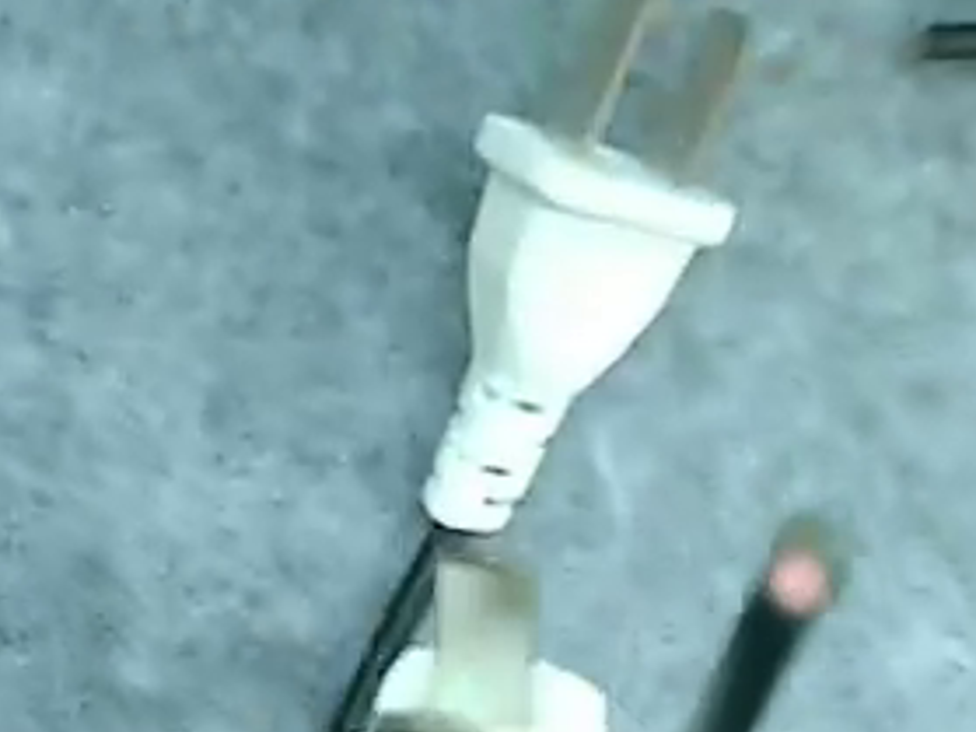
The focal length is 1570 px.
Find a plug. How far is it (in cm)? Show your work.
Pixel: (585, 229)
Edge pixels: (486, 190), (652, 318)
Size in pixels = sqrt((652 - 486)^2 + (318 - 190)^2) = 210 px
True size ≈ 1.9 cm
Distance from the camera = focal length * true size / size in pixels = 1570 * 1.9 / 210 = 14.2 cm
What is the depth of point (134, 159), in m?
0.155
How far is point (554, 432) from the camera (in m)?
0.162
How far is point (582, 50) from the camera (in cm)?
15.2
